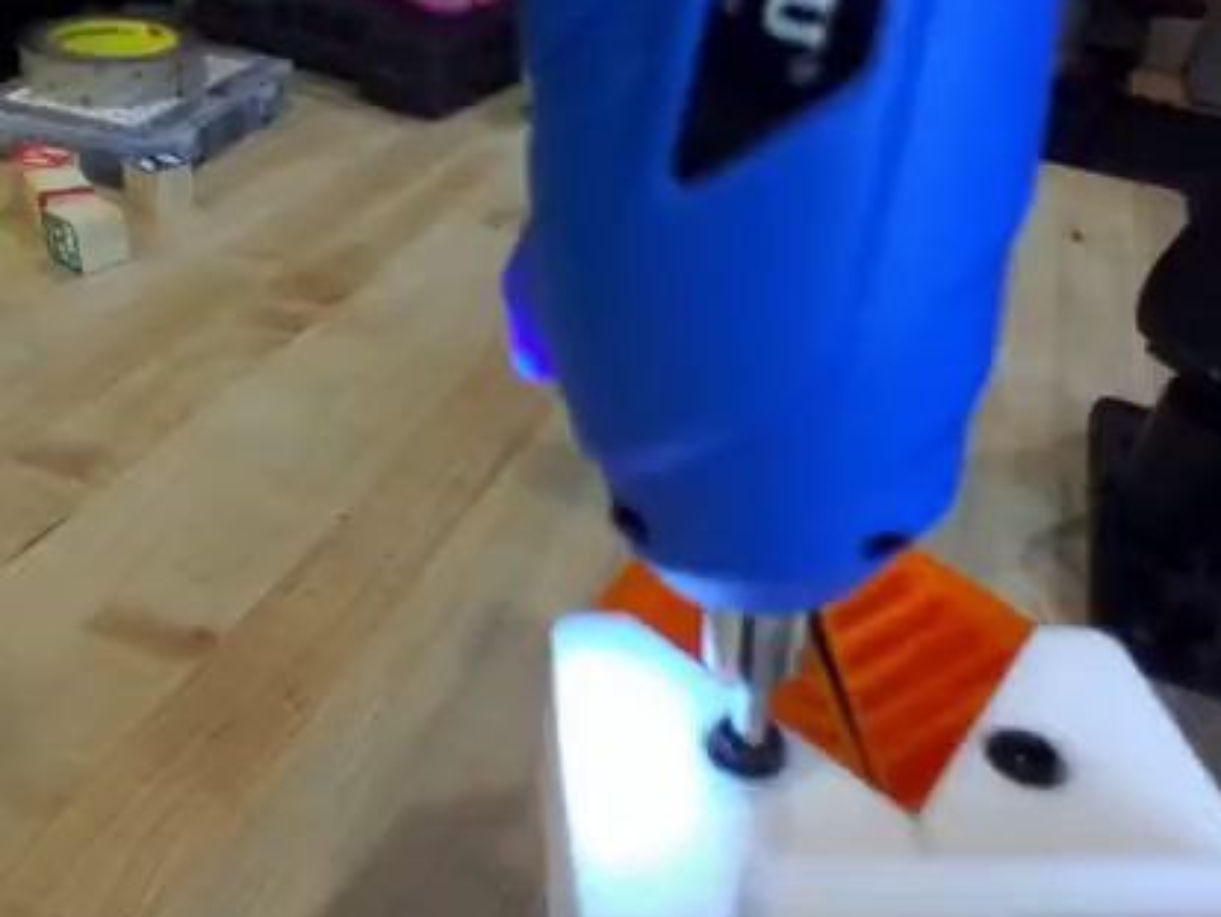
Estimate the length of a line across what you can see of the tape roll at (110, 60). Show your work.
Actual size: about 10.6 cm
Opposite edges: (22, 63), (199, 63)
Size in the image = 199 - 22 = 177 px
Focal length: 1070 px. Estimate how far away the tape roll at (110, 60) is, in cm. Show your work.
Distance = focal length * actual size / size in the image = 1070 * 10.6 / 177 = 64.1 cm
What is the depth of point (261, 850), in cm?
31.3
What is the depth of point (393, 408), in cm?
50.0
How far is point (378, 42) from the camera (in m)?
0.782
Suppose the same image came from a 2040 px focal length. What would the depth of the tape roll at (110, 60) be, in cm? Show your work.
Distance = focal length * actual size / size in the image = 2040 * 10.6 / 177 = 122.2 cm
